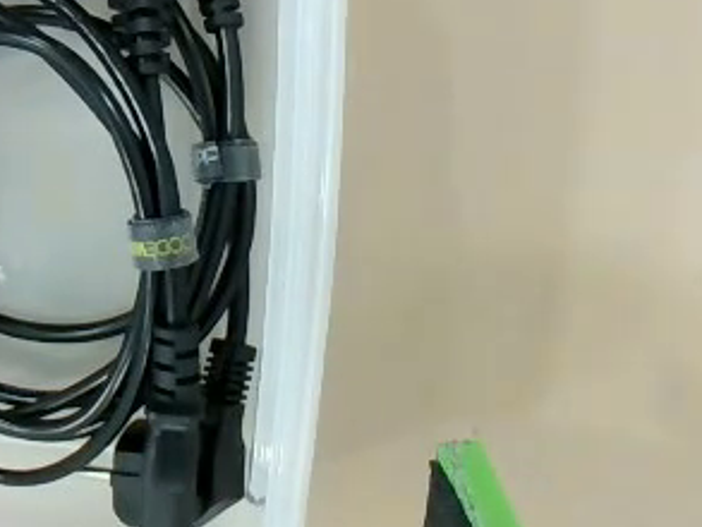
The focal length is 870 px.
The distance between the lens and the point at x=513, y=300 is 29.9 cm.
Between the point at x=470, y=271 and the point at x=305, y=291, the one more in the foreground is the point at x=305, y=291.
The distance between the lens and the point at x=413, y=408 is 30.9 cm.
The z-distance from the camera to the point at x=561, y=338 is 30.3 cm.
The distance from the camera to the point at x=614, y=185 is 29.0 cm.
Along the camera's viewing axis, the point at x=468, y=291 is 29.8 cm out.
